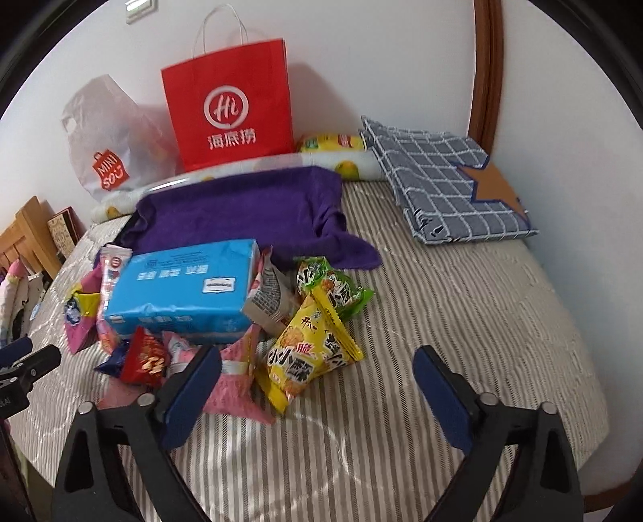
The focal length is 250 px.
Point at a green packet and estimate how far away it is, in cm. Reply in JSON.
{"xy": [347, 296], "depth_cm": 21.3}
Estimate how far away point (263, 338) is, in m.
0.195
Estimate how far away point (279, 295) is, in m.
0.203
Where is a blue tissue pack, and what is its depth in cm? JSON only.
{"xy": [191, 292], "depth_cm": 18.1}
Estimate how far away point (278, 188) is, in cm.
39.1
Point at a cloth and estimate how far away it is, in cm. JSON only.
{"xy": [289, 209], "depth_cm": 34.9}
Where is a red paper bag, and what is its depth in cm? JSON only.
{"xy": [228, 98], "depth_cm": 32.6}
